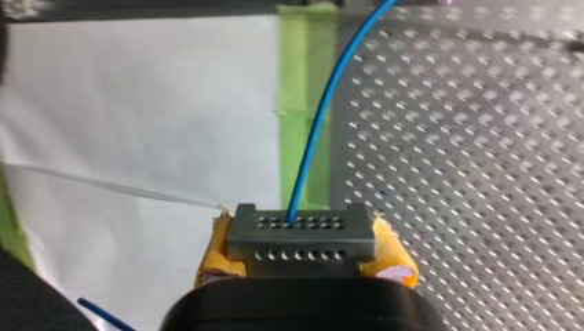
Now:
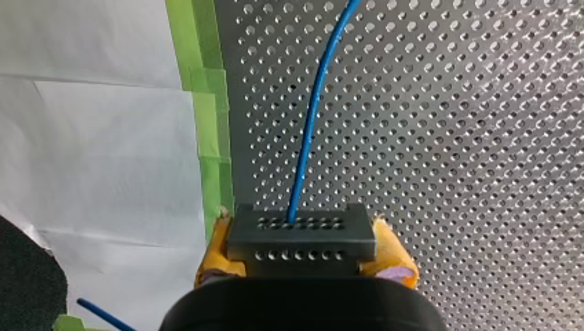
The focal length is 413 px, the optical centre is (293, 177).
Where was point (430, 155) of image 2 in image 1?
[554, 320]
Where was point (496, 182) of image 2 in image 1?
out of view
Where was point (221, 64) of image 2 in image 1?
[325, 201]
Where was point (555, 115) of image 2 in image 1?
out of view
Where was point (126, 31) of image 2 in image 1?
[233, 161]
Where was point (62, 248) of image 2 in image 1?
out of view
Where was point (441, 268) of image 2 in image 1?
out of view
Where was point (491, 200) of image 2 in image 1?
out of view
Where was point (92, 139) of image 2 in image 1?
[181, 253]
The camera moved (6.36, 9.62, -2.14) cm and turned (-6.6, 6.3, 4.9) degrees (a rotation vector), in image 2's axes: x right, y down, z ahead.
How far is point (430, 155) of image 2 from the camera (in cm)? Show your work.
Same point in image 1: (554, 320)
Lens distortion: small
Corrected for the turn = (554, 320) rotated by (6.6, -6.3, -4.9) degrees = (496, 243)
Shift in y = 243 - 155 = 88 px
Pixels from centre = 243 - 177 = 66 px
Depth = (focal length · move down - pixels from centre · move ahead) / shift = (413 · 9.62 - 66 · (-2.14)) / 88 = (3973.06 - (-141.24)) / 88 = 4114.3 / 88 = 46.8 cm
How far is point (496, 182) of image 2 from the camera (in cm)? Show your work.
Same point in image 1: out of view, so can't triangulate
Depth ≈ 47.8 cm
